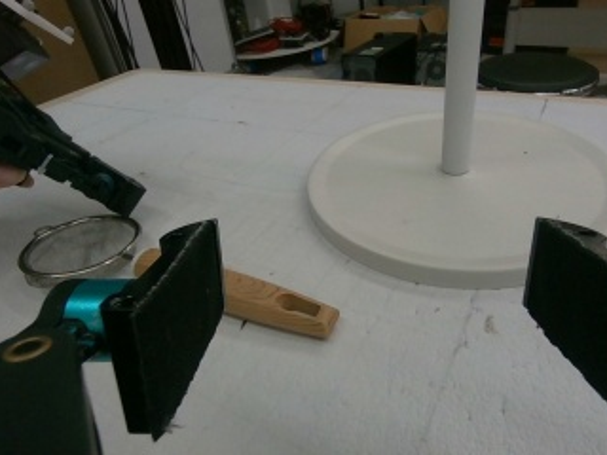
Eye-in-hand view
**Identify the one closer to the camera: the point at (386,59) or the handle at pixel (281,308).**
Closer: the handle at pixel (281,308)

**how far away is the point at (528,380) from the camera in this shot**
Its depth is about 16.1 cm.

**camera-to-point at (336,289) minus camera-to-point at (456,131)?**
Roughly -3.8 cm.

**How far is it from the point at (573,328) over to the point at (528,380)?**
About 9.6 cm, straight-line.

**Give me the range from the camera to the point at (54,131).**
Maybe 28.5 cm.

